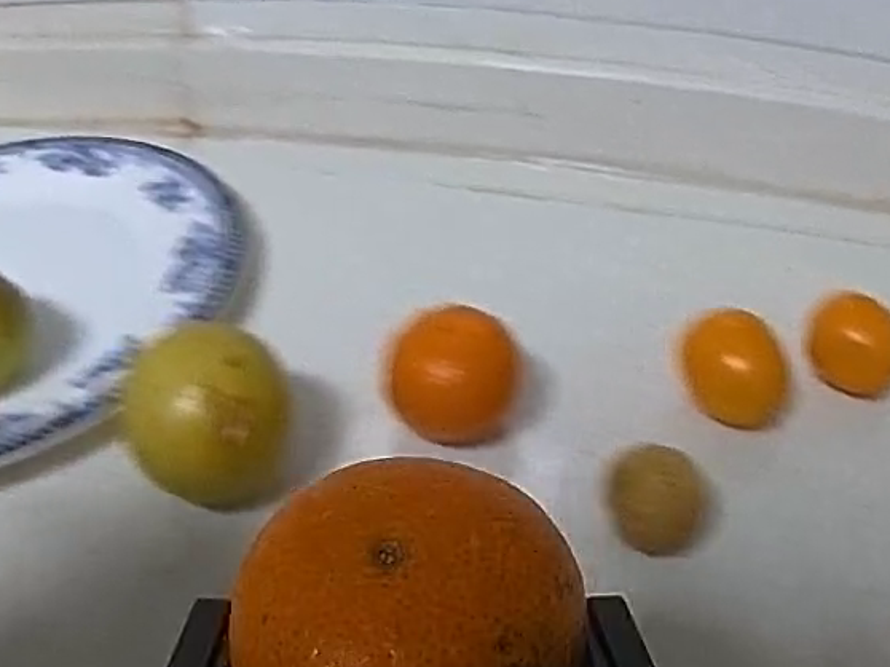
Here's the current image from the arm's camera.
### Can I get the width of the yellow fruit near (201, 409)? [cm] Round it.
roughly 4 centimetres

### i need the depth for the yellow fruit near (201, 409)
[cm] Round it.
The yellow fruit near (201, 409) sits about 24 centimetres away.

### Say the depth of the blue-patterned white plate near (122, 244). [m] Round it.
Approximately 0.36 metres.

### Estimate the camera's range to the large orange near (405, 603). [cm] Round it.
It's roughly 10 centimetres from the lens.

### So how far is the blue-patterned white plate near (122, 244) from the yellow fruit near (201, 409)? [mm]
Estimated: 145 millimetres.

